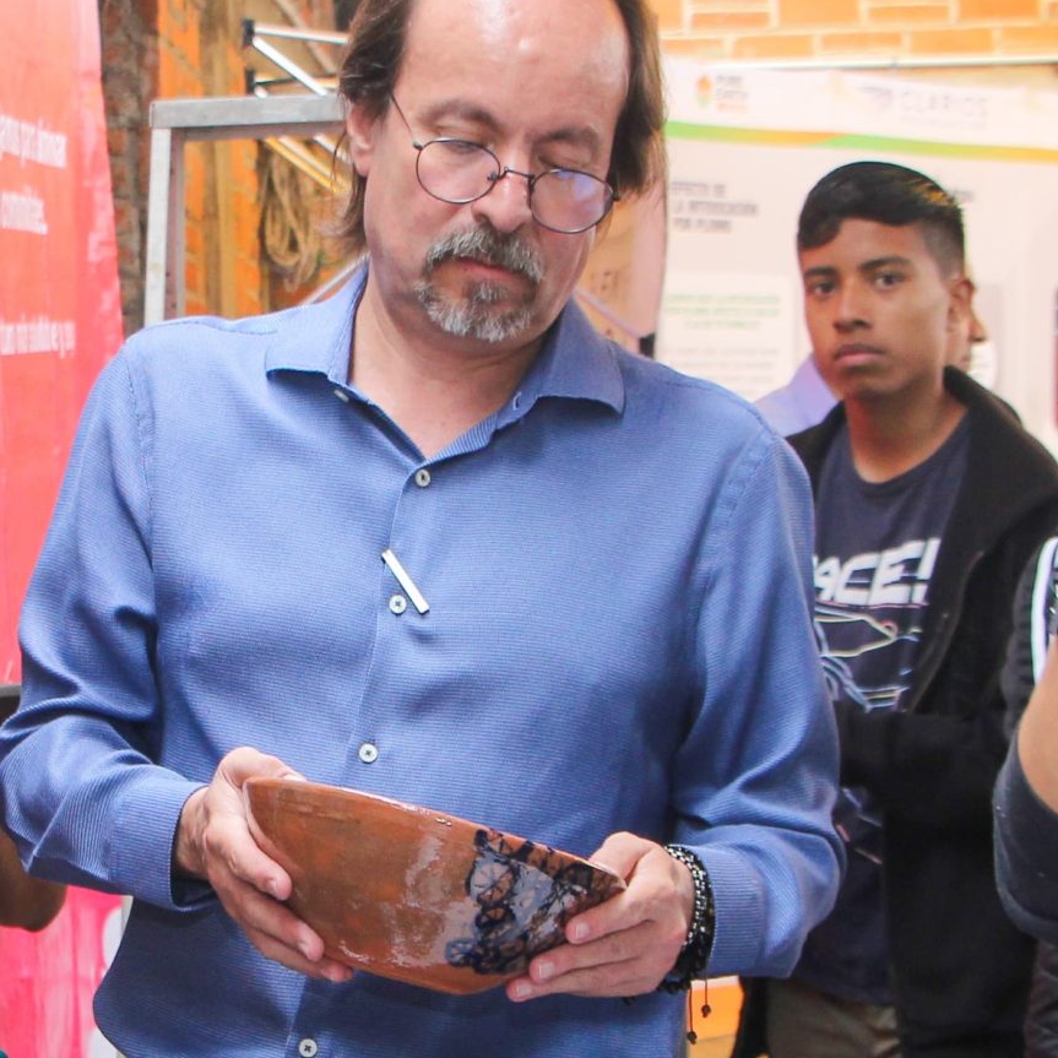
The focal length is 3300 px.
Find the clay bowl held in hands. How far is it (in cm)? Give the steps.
Pixel: (418, 884)
Edge pixels: (249, 818), (563, 931)
Size in the image = sqrt((563 - 249)^2 + (931 - 818)^2) = 334 px
True size: about 17.3 cm
Distance = focal length * true size / size in the image = 3300 * 17.3 / 334 = 170.9 cm
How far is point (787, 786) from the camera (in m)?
2.02
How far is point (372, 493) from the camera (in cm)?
201.1
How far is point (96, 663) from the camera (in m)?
2.02
